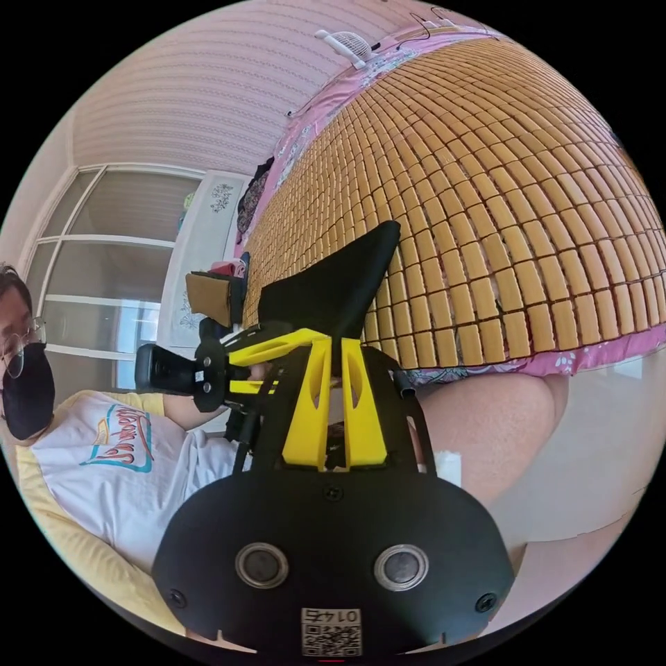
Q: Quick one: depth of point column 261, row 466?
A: 0.054 metres
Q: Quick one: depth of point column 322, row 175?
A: 0.420 metres
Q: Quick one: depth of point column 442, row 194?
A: 0.177 metres
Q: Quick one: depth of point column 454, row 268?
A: 0.175 metres
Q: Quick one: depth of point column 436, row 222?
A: 0.189 metres
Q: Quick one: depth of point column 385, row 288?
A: 0.248 metres
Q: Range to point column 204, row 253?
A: 1.249 metres
